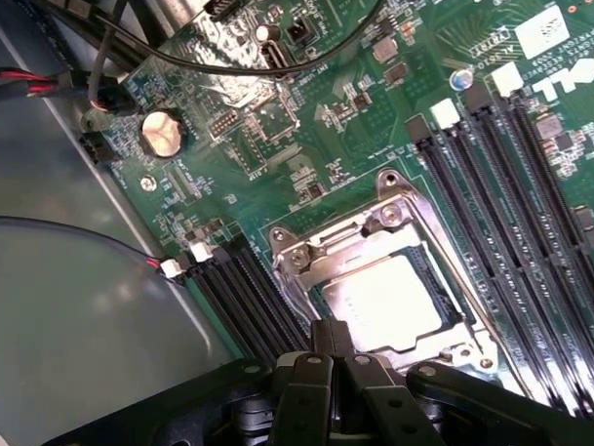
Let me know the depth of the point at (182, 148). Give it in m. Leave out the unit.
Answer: 0.177
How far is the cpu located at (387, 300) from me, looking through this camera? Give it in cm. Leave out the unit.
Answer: 16.7
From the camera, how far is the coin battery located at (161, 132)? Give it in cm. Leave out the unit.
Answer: 17.5
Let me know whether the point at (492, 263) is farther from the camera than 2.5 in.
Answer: yes
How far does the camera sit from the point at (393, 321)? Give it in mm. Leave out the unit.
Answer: 169
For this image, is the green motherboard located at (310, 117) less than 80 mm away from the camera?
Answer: no
